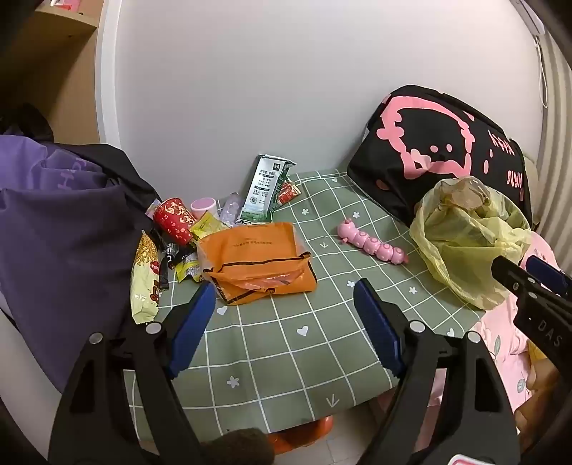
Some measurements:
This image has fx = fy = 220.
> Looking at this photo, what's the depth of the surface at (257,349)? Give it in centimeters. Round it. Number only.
22
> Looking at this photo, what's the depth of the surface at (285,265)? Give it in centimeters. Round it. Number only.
27
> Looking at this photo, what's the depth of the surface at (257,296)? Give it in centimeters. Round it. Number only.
26
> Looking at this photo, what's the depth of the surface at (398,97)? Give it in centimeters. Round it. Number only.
38
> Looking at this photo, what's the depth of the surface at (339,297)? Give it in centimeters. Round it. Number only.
29
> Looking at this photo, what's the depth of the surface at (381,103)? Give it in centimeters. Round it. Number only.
43
